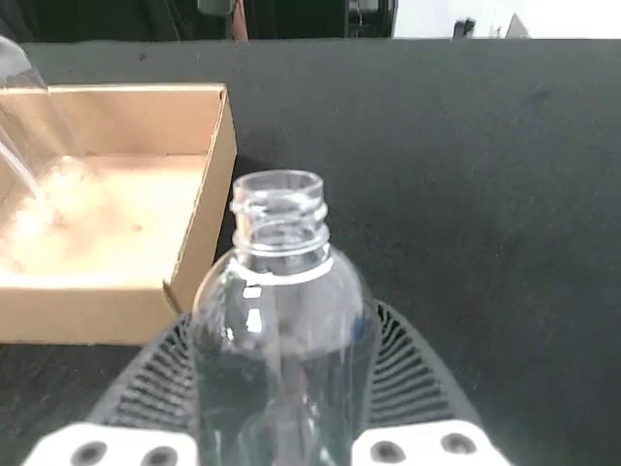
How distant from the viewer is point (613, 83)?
0.367 m

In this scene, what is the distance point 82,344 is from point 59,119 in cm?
16.4

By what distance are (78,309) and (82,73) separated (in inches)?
13.60

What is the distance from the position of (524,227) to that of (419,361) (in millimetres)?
176

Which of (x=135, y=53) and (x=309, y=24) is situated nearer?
(x=135, y=53)

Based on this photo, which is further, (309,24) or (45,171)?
(309,24)

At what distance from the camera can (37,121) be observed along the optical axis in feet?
0.957

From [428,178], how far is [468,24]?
1218 mm

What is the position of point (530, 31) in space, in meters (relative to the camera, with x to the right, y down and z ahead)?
(0.493, -0.428, 0.961)

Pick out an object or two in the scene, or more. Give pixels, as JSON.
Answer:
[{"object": "uncapped bottle", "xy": [277, 258]}]

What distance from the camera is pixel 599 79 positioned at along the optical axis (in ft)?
1.229

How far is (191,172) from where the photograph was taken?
327mm

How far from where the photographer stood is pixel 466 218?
271 mm

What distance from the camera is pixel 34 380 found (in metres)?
0.215

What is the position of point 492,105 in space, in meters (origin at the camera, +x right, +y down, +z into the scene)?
(0.155, -0.101, 0.364)

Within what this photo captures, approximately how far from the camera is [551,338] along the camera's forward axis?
204 mm

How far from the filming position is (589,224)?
25.6cm

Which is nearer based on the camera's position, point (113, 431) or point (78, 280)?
point (113, 431)
